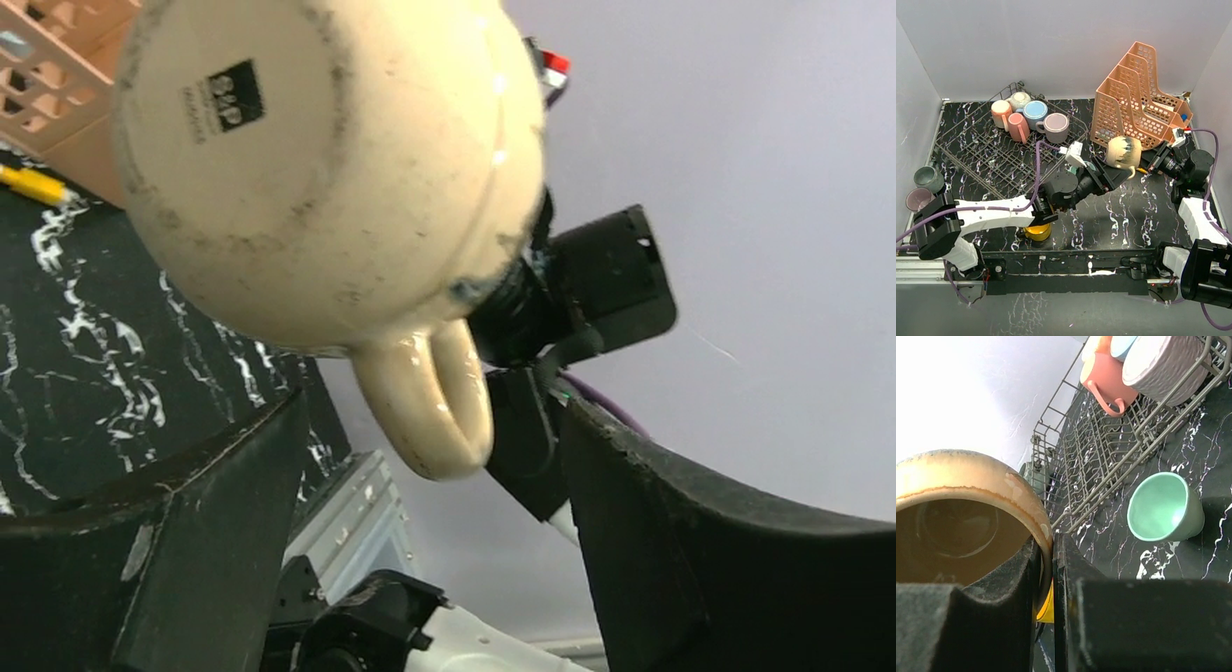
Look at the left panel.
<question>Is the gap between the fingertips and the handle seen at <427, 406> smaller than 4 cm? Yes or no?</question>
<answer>yes</answer>
